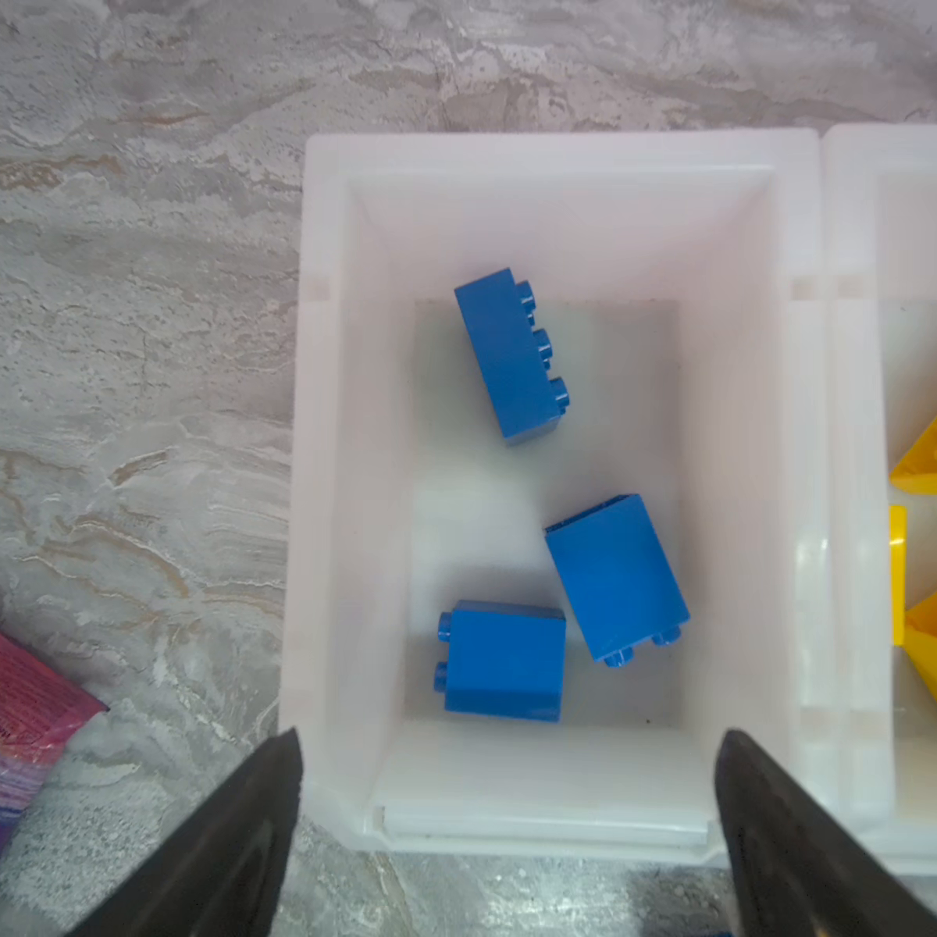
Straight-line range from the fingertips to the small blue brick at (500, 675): 7.9 centimetres.
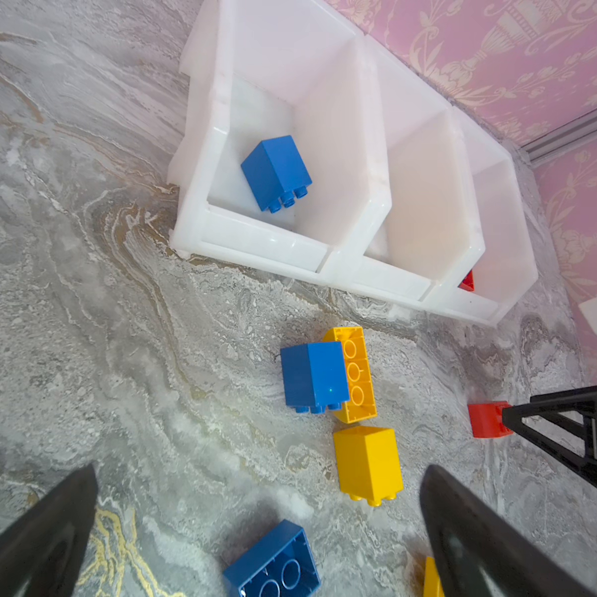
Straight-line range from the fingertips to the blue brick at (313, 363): 13.0 centimetres.
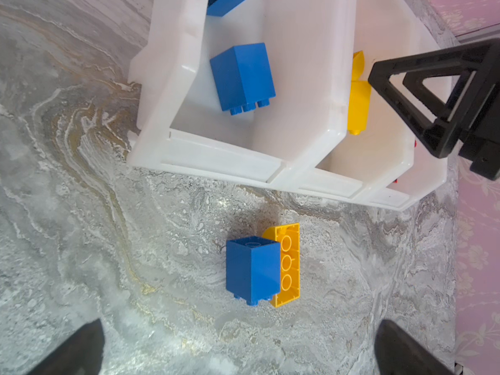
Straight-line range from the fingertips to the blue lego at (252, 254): 11.4 centimetres.
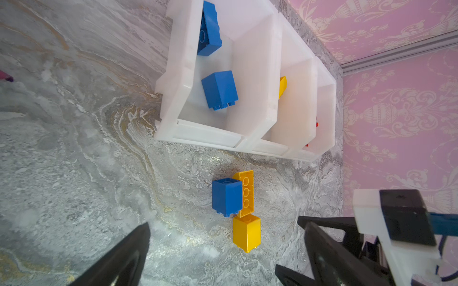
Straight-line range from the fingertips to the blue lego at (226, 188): 11.9 centimetres.
